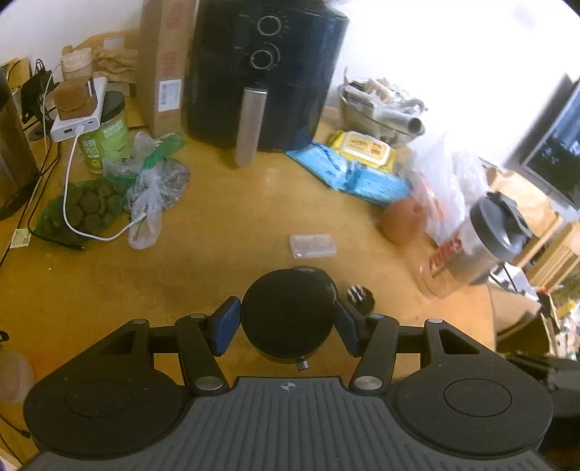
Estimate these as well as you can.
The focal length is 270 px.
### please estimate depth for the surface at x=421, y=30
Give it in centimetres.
51.8 centimetres or so.

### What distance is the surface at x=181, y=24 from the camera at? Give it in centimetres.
The camera is 29.1 centimetres from the surface at x=181, y=24.

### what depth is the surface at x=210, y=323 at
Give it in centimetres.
That's 10.4 centimetres.

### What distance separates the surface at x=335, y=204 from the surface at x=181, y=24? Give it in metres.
Just about 0.404 metres.

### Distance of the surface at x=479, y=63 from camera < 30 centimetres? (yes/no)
no

